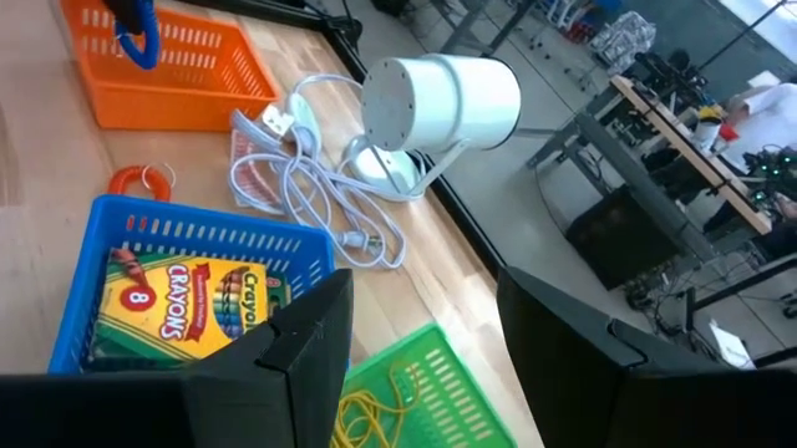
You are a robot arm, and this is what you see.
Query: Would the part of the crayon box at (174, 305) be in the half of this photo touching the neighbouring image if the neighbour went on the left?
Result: yes
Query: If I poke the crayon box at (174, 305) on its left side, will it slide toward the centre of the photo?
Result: yes
